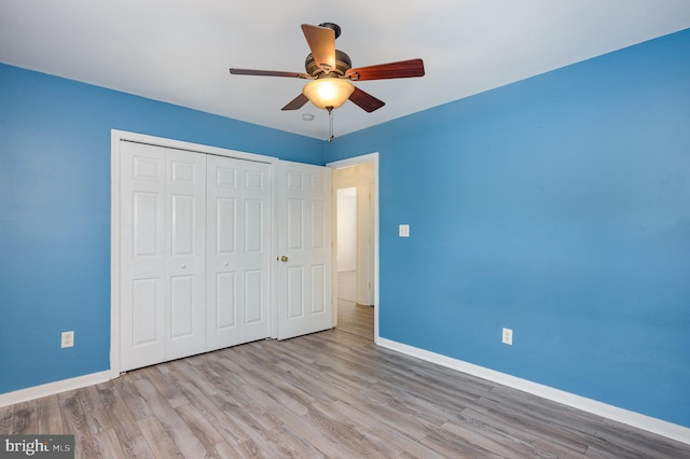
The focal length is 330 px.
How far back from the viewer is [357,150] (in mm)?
4105

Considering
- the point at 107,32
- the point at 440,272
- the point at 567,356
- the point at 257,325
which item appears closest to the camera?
the point at 107,32

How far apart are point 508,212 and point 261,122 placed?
2812mm

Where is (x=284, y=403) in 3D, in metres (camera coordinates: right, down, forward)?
(-0.46, 1.31, 2.47)

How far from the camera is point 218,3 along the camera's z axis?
182 centimetres

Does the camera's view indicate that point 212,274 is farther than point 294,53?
Yes

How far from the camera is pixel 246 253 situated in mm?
3787

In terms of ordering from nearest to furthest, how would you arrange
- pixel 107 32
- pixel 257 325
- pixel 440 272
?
pixel 107 32, pixel 440 272, pixel 257 325

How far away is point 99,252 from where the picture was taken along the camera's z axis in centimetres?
284

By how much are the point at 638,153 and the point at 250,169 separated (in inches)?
137

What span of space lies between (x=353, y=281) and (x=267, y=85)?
6.03 meters

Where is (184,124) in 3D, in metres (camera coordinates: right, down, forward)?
(-1.63, -1.07, 3.34)

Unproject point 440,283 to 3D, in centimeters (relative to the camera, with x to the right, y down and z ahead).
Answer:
(95, 54, 327)

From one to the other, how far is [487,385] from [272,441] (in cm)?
183

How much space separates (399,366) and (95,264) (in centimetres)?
288

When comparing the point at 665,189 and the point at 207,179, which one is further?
the point at 207,179

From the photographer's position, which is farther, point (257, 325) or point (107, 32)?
point (257, 325)

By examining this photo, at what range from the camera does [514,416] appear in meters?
2.31

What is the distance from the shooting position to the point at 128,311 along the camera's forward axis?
2.99 meters

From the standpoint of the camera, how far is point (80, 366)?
108 inches

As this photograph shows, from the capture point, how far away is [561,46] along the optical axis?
225cm

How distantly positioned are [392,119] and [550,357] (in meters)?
2.72

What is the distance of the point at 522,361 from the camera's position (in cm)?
271
